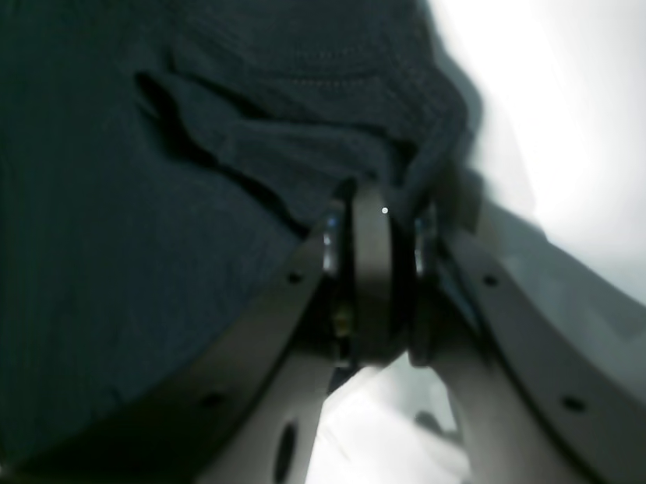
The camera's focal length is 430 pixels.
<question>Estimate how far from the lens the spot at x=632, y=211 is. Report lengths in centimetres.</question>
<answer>approximately 8.3cm</answer>
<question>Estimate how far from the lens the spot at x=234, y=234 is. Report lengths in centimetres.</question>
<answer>approximately 17.3cm</answer>
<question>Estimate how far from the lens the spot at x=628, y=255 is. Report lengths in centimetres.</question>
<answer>approximately 8.4cm</answer>
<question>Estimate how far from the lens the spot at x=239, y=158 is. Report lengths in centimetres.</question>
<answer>approximately 16.5cm</answer>
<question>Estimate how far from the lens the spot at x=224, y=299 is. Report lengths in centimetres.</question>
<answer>approximately 18.1cm</answer>
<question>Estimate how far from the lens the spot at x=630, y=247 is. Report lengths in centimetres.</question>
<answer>approximately 8.4cm</answer>
